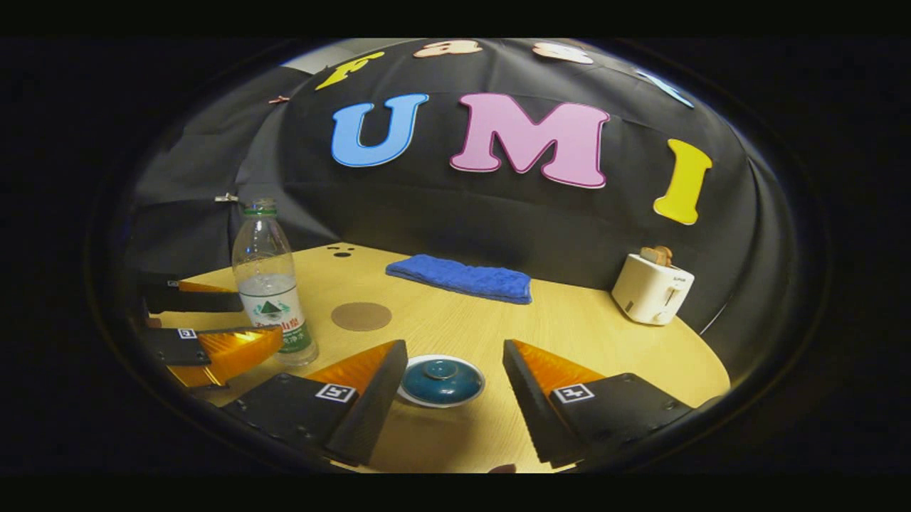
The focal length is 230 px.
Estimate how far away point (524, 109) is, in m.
0.445
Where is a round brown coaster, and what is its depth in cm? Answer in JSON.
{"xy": [356, 315], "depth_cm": 33.8}
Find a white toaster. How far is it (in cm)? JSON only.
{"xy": [643, 278], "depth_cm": 39.1}
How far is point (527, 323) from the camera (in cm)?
38.1
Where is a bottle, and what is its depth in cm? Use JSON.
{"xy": [273, 310], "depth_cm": 16.9}
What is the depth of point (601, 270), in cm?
55.7
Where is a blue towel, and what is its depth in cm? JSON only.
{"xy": [482, 281], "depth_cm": 52.3}
